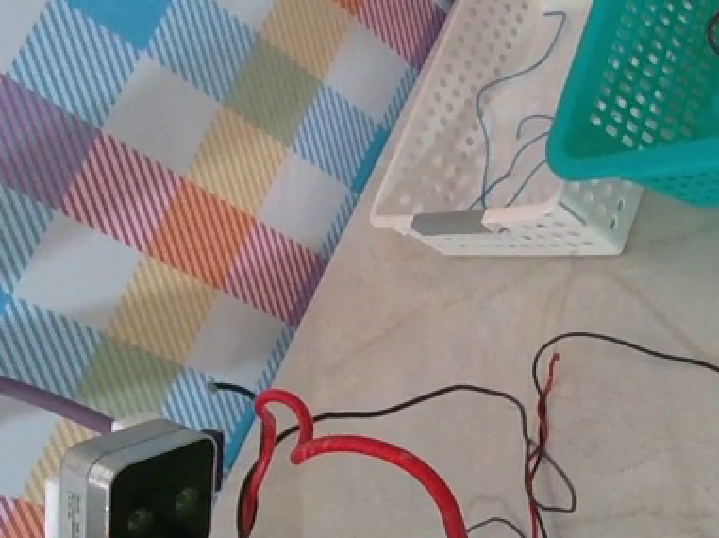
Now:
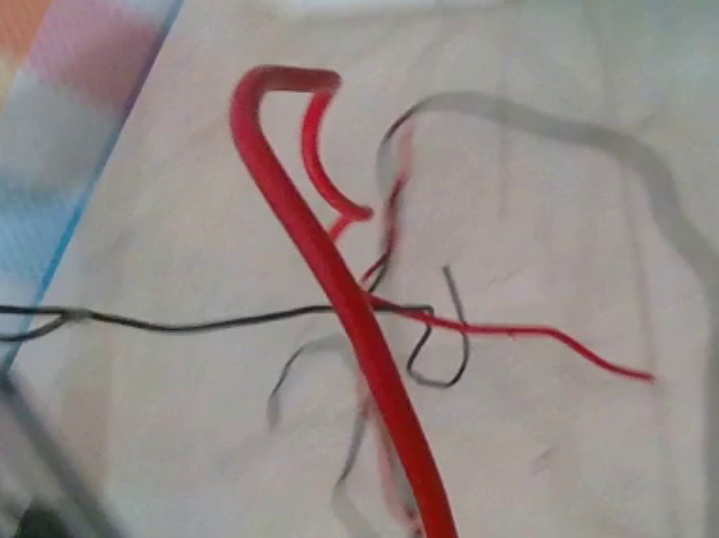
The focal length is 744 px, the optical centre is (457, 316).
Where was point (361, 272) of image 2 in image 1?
[523, 457]
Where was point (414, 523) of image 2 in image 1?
out of view
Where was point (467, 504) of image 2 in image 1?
out of view
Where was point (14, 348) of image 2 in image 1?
hidden
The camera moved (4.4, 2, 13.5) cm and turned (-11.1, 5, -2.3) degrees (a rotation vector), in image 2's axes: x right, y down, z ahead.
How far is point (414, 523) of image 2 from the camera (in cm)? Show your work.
Same point in image 1: out of view, so can't triangulate
Depth by eye ≈ 30.5 cm
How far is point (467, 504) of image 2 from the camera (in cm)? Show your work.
Same point in image 1: out of view, so can't triangulate
Depth by eye ≈ 29.1 cm
